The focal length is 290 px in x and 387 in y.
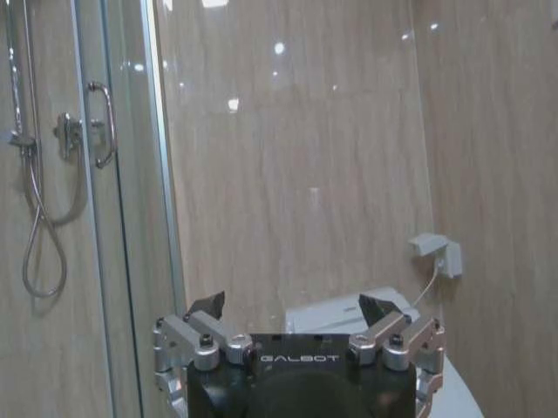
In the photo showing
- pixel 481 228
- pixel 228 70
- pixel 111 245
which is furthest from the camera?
pixel 228 70

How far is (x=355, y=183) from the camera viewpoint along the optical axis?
1.18 meters

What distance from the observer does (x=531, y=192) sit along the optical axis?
777 mm

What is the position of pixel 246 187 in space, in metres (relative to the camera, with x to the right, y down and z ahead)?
(-0.153, -0.080, 1.125)

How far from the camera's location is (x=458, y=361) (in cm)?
113.7

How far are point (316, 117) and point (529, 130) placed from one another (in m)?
0.67

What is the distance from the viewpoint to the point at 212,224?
111.1cm

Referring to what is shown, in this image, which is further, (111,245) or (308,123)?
(308,123)

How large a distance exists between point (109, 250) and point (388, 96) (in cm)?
109.5

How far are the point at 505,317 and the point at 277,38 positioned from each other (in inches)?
43.22

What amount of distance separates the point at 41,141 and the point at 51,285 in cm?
40.6

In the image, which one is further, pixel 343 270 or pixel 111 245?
pixel 343 270

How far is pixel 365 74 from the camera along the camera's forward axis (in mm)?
1188

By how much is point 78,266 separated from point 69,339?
0.21 metres

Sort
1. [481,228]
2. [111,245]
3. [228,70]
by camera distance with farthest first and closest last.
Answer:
[228,70]
[481,228]
[111,245]

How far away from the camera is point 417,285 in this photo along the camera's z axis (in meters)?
1.20

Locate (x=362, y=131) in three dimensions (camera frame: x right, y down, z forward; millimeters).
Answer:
(321, -258, 1180)

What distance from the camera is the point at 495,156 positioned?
0.88 metres

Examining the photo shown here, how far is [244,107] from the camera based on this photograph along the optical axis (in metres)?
1.13

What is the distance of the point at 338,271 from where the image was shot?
1.17 meters

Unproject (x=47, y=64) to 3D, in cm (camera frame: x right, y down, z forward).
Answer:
(-91.3, -43.5, 107.7)

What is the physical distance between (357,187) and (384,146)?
7.02 inches

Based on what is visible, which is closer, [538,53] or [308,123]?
[538,53]
